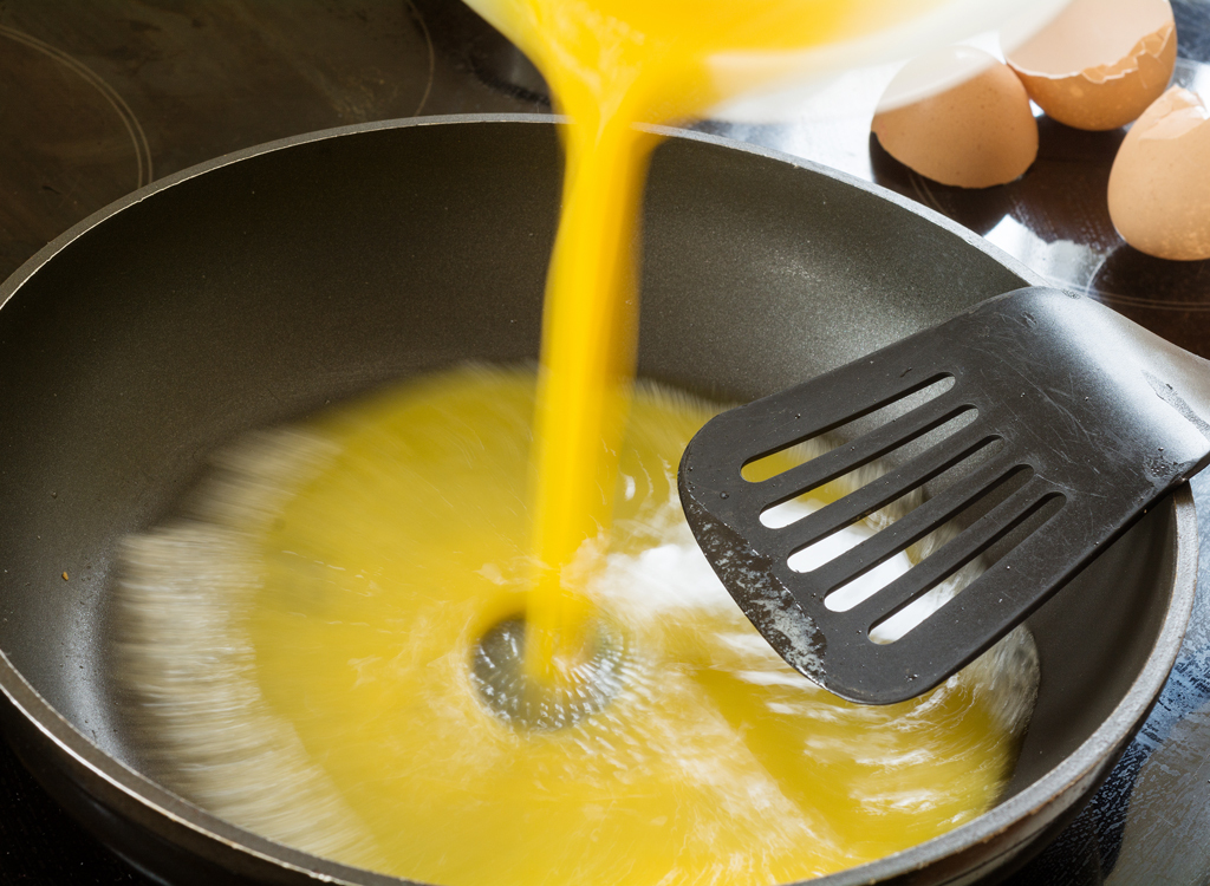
sensor-to-eggshell @ (962, 122) distance: 17.6 in.
range to the spatula slot @ (885, 492): 13.4 in.
the surface at (1092, 493) or the surface at (821, 298) farther away: The surface at (821, 298).
point-to-point distance the surface at (1092, 493)–the spatula slot @ (885, 492): 1.6 in.
measured distance the surface at (305, 614) to the eggshell @ (962, 122): 8.7 in.
